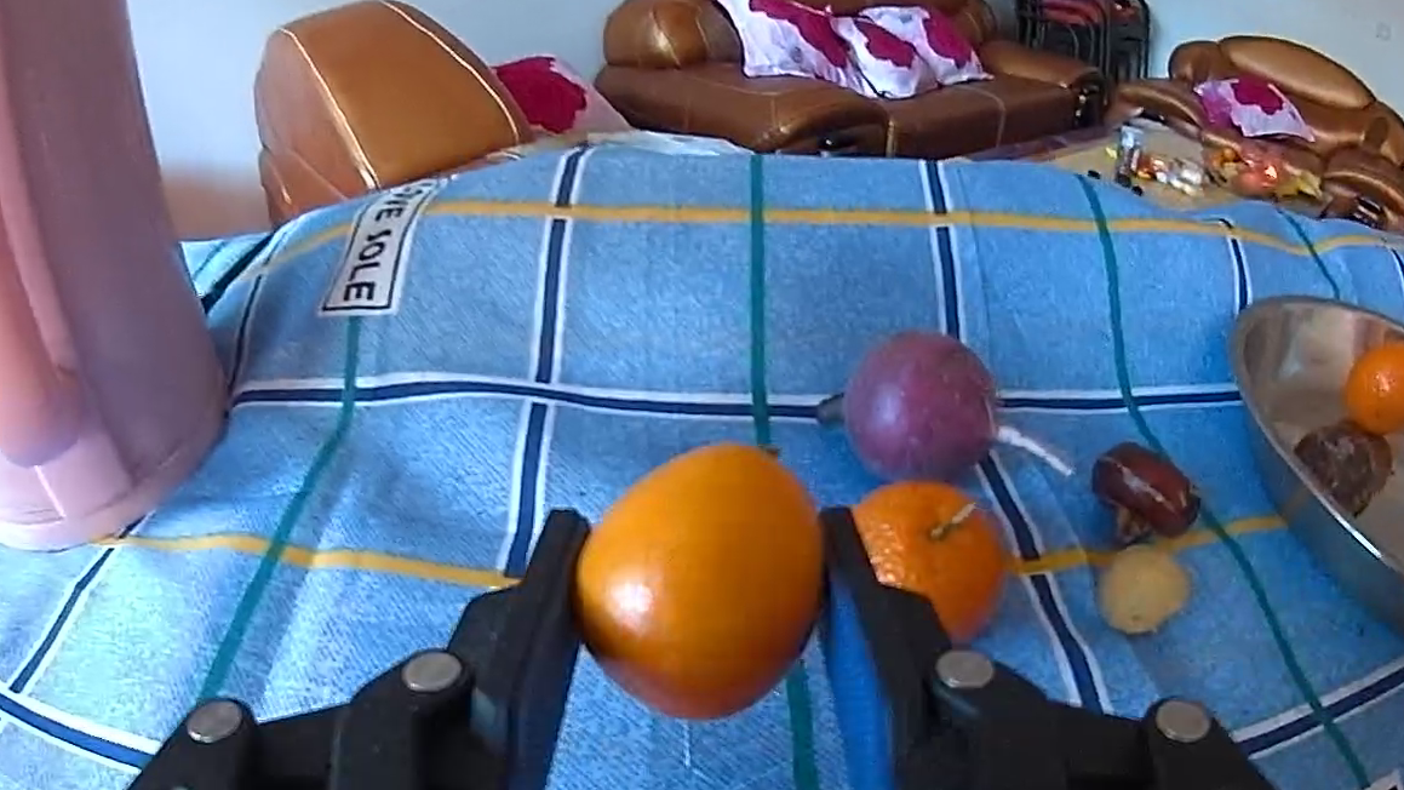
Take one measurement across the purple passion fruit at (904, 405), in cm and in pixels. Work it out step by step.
Actual size: about 4.8 cm
Opposite edges: (841, 405), (996, 405)
Size in the image = 996 - 841 = 155 px
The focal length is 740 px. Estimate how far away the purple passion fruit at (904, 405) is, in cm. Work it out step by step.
Distance = focal length * actual size / size in the image = 740 * 4.8 / 155 = 22.9 cm
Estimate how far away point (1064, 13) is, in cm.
323.2
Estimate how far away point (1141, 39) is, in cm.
329.8
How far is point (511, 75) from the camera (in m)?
1.811
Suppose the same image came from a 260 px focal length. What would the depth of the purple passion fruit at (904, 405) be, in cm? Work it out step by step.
Distance = focal length * actual size / size in the image = 260 * 4.8 / 155 = 8.1 cm
